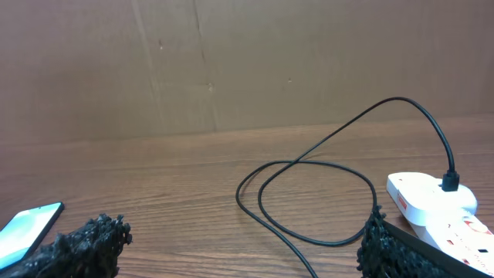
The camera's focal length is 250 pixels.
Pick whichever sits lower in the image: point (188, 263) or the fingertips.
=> Point (188, 263) is lower in the image.
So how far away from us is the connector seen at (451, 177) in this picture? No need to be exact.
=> 266 mm from the camera.
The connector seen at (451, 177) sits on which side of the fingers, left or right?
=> Looks like right.
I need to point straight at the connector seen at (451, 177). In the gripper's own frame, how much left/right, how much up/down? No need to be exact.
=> You'd move 221 mm right and 77 mm down.
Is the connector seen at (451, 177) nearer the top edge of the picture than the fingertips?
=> Yes.
